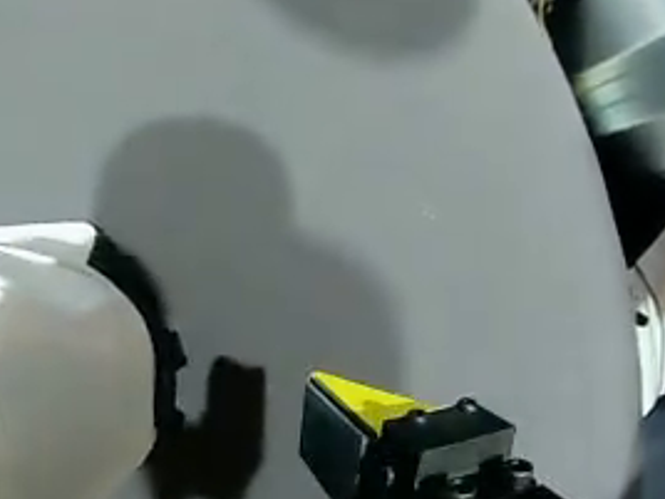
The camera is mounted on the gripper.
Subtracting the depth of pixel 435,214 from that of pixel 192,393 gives -0.038 m.
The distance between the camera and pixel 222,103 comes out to 0.190 m.
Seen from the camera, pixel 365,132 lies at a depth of 0.212 m.
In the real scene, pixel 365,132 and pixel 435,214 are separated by 0.046 m, point to point.
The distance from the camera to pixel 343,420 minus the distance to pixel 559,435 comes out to -0.162 m.
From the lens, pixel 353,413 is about 0.091 m away.
